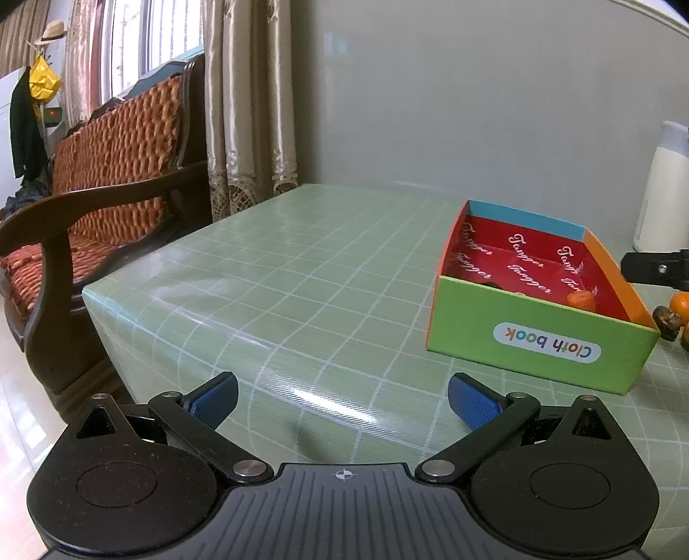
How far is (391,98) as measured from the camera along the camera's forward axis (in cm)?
58.3

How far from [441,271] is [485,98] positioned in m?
0.528

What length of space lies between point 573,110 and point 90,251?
135.4cm

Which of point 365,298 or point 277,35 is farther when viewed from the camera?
point 277,35

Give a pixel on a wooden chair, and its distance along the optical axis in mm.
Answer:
(99, 203), 478 mm

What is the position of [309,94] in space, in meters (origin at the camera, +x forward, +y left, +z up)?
(0.654, 0.084, 0.485)

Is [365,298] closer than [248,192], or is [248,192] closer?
[365,298]

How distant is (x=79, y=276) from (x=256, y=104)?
59.7 centimetres

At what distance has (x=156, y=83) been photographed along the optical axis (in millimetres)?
701

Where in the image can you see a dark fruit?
(666, 318)

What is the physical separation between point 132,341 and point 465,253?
374mm

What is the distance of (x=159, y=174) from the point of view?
2.303 feet

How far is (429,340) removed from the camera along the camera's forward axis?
21.3 centimetres

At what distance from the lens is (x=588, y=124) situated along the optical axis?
417 millimetres

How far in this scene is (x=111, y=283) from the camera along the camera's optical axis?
29.8 cm

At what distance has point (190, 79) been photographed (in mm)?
614

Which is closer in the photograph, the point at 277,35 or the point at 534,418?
the point at 534,418

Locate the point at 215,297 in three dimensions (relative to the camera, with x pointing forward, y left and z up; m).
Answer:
(0.273, 0.117, 0.001)

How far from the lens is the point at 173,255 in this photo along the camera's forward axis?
1.174 feet
